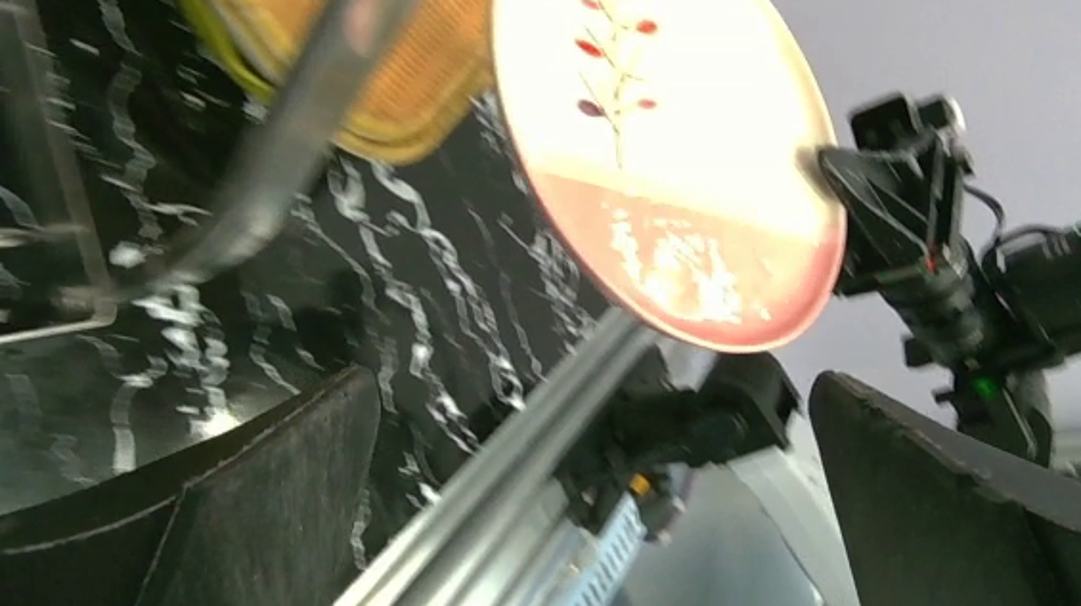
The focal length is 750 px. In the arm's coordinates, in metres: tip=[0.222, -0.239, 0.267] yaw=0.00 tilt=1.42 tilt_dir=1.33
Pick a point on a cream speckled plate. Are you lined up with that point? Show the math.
Cream speckled plate: pixel (662, 96)
Where the gripper would land if lowered vertically: (23, 482)
Offset right in the image ≈ 0.109 m
Offset up in the image ≈ 0.161 m
Image right, in the arm's axes = (cos(yaw), sin(yaw)) = (cos(0.00), sin(0.00)) = (1.000, 0.000)
Image up, in the arm's axes = (-sin(yaw), cos(yaw)) = (0.000, 1.000)
Move = offset right * image right + offset up * image up = 0.109 * (1.000, 0.000) + 0.161 * (0.000, 1.000) = (0.109, 0.161) m
New position = tip + move = (0.222, -0.239) + (0.109, 0.161) = (0.331, -0.078) m
Distance to move = sqrt(0.109^2 + 0.161^2) = 0.194 m
Lined up (within 0.02 m)? 0.194 >= 0.02, so no
